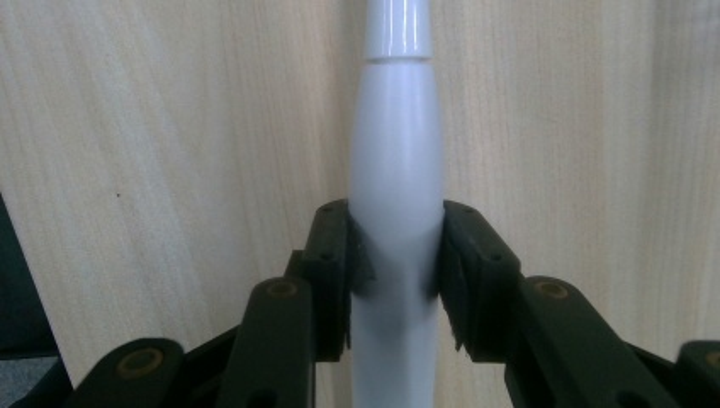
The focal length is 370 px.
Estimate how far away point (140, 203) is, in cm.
11.5
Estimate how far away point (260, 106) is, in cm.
11.1
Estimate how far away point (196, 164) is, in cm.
11.3
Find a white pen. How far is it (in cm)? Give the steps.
Position in the image: (394, 170)
Edge pixels: (348, 204), (442, 204)
Size in the image = 442 - 348 = 94 px
True size ≈ 2.2 cm
Depth = focal length · true size / size in the image = 370 · 2.2 / 94 = 8.7 cm
